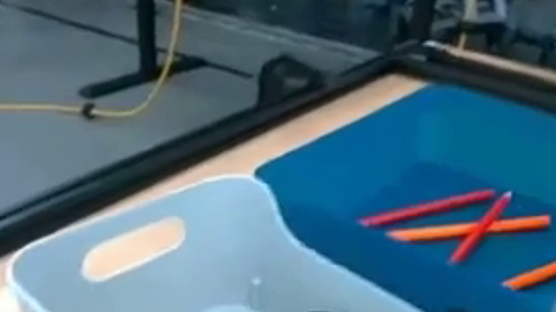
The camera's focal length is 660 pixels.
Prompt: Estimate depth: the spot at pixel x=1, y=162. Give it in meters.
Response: The camera is 2.43 m from the spot at pixel x=1, y=162.

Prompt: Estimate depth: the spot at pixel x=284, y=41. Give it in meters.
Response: The camera is 3.92 m from the spot at pixel x=284, y=41.

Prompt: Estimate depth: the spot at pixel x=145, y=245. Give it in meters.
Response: The camera is 0.36 m from the spot at pixel x=145, y=245.

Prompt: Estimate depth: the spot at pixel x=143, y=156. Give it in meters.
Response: The camera is 0.51 m from the spot at pixel x=143, y=156.

